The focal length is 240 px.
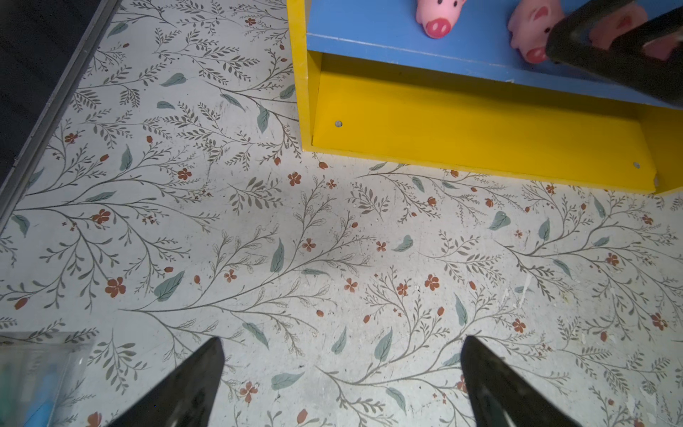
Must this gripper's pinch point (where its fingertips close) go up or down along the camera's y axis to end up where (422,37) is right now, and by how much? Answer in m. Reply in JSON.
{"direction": "up", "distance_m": 0.177}

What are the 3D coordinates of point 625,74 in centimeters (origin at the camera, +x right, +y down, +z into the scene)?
(13.8, -6.3, 11.6)

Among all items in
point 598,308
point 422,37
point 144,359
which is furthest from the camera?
point 598,308

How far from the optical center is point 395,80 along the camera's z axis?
13.36 inches

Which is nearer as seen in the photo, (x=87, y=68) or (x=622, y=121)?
(x=87, y=68)

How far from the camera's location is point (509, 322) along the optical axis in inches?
10.49

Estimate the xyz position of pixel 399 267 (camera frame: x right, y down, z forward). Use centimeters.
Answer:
(6.5, 5.8, 27.4)

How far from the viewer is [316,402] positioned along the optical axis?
227 millimetres

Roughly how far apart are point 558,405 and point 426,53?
34.3 cm

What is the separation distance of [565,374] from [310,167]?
0.355 metres

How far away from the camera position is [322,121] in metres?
0.308

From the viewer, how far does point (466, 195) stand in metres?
0.311

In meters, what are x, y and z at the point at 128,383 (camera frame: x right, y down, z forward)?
(-0.193, 0.143, 0.217)

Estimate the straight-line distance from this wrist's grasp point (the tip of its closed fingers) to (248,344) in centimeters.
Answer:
18.2

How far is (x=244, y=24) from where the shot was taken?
1.180 ft

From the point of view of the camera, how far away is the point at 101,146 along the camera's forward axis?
0.282m

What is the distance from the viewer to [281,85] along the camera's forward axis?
0.332 metres

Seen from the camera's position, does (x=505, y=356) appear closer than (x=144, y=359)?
No

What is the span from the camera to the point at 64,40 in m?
0.353

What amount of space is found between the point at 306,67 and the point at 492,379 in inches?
8.47

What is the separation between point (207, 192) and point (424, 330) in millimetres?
282

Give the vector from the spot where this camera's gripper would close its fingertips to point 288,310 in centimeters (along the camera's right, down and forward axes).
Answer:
(-5.5, 4.3, 15.5)

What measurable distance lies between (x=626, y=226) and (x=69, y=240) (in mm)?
668

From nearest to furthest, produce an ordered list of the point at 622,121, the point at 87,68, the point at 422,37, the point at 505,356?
the point at 422,37 < the point at 505,356 < the point at 87,68 < the point at 622,121

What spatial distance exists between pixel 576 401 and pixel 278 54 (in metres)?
0.531

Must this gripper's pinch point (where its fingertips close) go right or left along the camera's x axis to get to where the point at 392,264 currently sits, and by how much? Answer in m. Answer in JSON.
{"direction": "right", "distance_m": 0.059}

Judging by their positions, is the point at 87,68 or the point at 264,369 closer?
the point at 264,369
